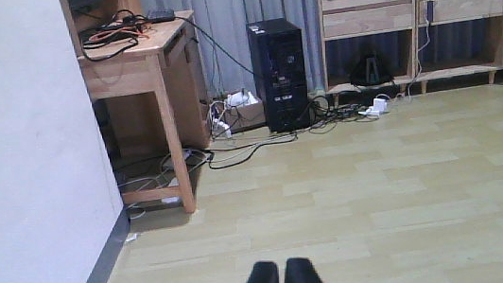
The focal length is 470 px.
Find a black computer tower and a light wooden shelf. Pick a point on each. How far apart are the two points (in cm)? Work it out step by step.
Black computer tower: at (278, 73), depth ≈ 267.8 cm
Light wooden shelf: at (415, 14), depth ≈ 288.6 cm
Offset across the image ≈ 93.3 cm
Depth offset = 288.6 - 267.8 = 20.8 cm
Distance = √(offset across the image² + depth offset²) = √(93.3² + 20.8²) = 95.6 cm
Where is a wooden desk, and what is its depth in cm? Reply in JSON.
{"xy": [132, 62], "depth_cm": 179.2}
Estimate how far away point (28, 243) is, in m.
1.236
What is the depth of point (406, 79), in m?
3.096
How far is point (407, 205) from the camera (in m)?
1.905
